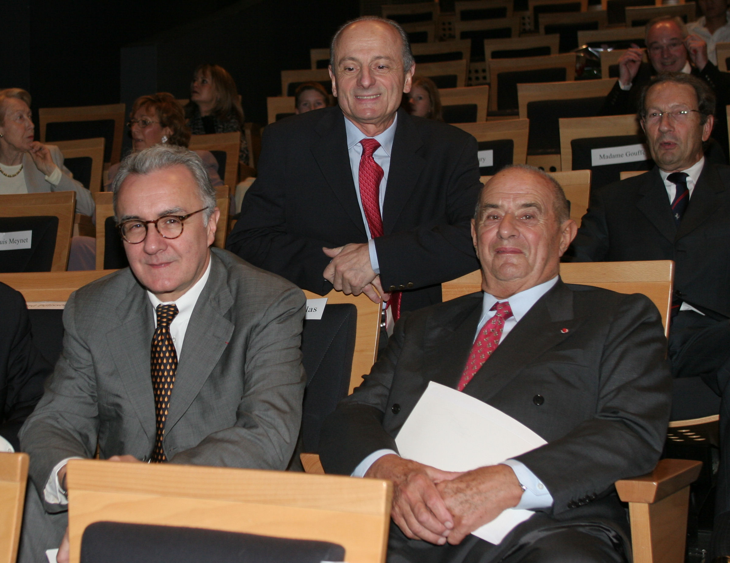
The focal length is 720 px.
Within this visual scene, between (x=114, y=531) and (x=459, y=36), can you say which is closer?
(x=114, y=531)

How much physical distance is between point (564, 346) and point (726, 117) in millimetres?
2972

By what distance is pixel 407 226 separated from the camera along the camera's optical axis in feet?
7.66

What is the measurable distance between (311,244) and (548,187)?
2.49 feet

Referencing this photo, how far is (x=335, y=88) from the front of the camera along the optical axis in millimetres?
2389

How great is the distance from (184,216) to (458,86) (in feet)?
18.5

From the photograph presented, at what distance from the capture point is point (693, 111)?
9.26 feet

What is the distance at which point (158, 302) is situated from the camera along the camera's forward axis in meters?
1.83

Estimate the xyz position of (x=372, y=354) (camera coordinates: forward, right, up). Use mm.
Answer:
(2096, 22, -213)

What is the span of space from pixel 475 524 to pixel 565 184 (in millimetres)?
2093

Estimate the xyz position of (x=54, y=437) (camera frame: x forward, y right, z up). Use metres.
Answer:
(1.61, -0.70, -0.35)

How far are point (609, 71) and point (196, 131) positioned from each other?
348 cm

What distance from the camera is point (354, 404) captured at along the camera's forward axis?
6.01 ft

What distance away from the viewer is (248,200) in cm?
243

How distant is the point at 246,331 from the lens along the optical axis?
170cm

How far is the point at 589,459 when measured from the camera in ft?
4.84

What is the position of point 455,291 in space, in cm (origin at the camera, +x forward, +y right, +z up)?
(218, 27, -3)

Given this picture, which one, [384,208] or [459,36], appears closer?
[384,208]

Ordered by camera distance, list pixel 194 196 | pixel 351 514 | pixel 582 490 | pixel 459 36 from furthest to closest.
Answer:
pixel 459 36
pixel 194 196
pixel 582 490
pixel 351 514

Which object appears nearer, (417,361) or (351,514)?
(351,514)

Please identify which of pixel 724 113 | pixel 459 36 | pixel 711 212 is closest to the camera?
pixel 711 212

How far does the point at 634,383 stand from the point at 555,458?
27 centimetres

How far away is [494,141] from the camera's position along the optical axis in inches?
157
